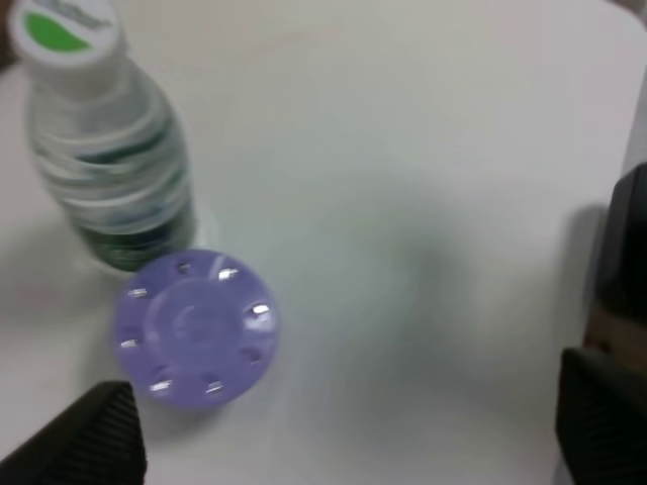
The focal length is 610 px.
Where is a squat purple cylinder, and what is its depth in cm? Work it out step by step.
Location: (193, 327)
Edge pixels: (121, 366), (268, 293)
Size in the image = √((268 − 121)² + (366 − 293)²) = 164 px
True size ≈ 7.1 cm
Distance = focal length × true size ÷ size in the image = 610 × 7.1 ÷ 164 = 26.4 cm
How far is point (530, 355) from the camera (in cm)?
36.2
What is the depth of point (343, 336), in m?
0.344
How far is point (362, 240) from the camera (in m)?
0.368
